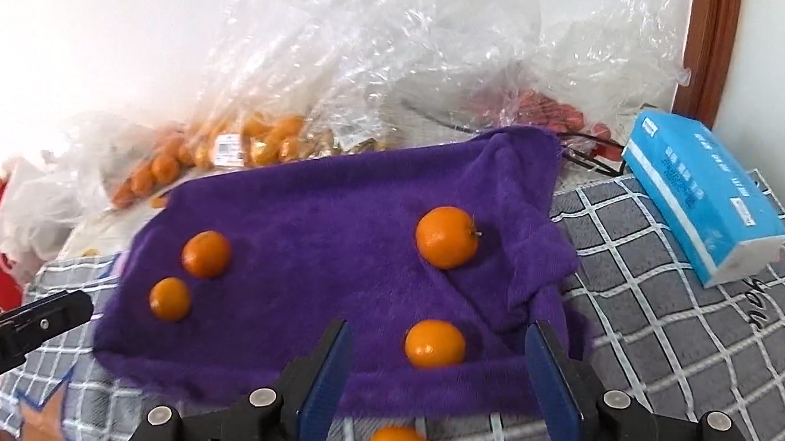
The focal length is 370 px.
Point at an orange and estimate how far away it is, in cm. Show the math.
Location: (447, 238)
Edges: (419, 251), (474, 223)
Span in the image = √((474 − 419)² + (251 − 223)²) = 62 px
Real span ≈ 4.1 cm
Distance from the camera = focal length × real span / span in the image = 370 × 4.1 / 62 = 24.5 cm
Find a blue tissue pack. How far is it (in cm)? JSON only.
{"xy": [729, 229], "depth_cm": 19.1}
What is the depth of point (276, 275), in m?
0.262
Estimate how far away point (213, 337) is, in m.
0.222
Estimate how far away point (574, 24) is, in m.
0.381
